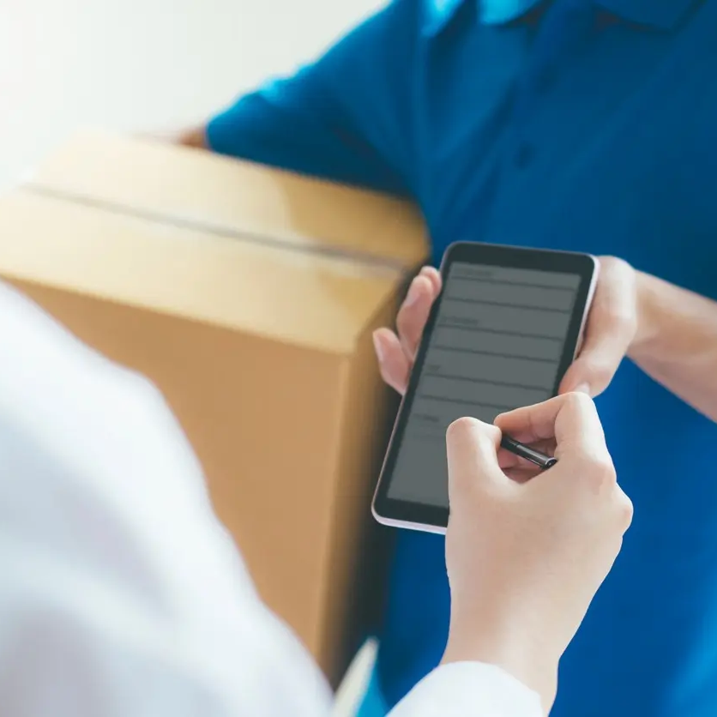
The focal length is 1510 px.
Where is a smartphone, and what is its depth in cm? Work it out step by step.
Location: (480, 363)
Opposite edges: (381, 521), (551, 253)
Span in the image = sqrt((551 - 381)^2 + (521 - 253)^2) = 317 px
True span ≈ 16.6 cm
Distance from the camera = focal length * true span / span in the image = 1510 * 16.6 / 317 = 79.1 cm
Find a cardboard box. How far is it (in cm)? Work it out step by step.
Location: (228, 335)
Opposite edges: (87, 134), (366, 525)
Span in the image = sqrt((366 - 87)^2 + (525 - 134)^2) = 480 px
True span ≈ 27.6 cm
Distance from the camera = focal length * true span / span in the image = 1510 * 27.6 / 480 = 86.8 cm
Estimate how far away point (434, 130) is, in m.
0.879
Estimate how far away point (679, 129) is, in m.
0.778
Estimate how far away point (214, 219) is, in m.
0.927
